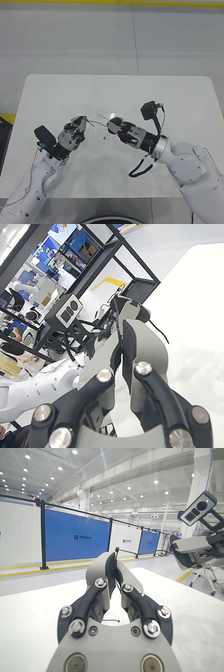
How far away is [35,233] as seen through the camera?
780mm

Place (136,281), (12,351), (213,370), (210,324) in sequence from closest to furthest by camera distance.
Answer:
(213,370), (210,324), (136,281), (12,351)

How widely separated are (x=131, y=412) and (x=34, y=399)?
0.236m

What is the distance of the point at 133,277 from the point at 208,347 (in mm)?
1052

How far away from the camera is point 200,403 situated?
0.293 metres

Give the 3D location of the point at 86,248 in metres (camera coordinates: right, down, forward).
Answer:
(-0.566, -1.865, 3.488)

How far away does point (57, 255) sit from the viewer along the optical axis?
367.6 centimetres

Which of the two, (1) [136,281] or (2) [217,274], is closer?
(2) [217,274]

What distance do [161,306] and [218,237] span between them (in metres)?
1.593

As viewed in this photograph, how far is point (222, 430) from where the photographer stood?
0.818ft

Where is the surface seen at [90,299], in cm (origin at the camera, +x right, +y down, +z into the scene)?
(-41.9, -67.1, 321.1)

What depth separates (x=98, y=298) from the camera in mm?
2915

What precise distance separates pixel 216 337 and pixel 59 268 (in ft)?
13.169

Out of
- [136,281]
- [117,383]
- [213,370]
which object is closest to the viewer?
[213,370]

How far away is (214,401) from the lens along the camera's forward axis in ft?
0.905

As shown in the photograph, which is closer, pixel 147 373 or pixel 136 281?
pixel 147 373

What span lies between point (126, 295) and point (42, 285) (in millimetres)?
1777

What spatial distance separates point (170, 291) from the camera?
1.737ft

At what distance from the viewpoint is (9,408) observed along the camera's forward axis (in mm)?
444

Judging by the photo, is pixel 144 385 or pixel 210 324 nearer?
pixel 144 385

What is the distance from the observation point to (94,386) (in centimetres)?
8.4

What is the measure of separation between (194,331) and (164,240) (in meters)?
2.578

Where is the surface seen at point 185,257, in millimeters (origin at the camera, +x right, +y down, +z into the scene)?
(269, -285, 564)
